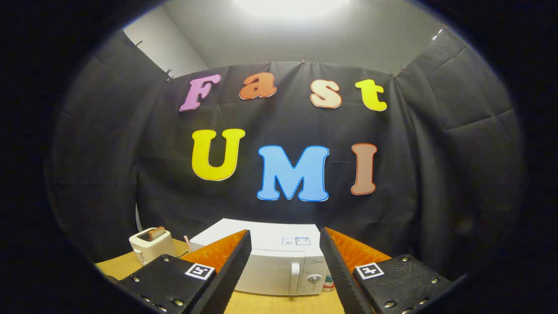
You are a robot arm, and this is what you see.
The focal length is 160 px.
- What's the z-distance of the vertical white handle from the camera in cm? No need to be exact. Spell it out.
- Thirty-one centimetres.
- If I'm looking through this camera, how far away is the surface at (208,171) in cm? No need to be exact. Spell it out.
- Seventy-three centimetres.
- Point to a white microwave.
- (273,264)
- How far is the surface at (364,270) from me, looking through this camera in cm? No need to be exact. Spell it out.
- Six centimetres.
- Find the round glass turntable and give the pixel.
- Round glass turntable not found.
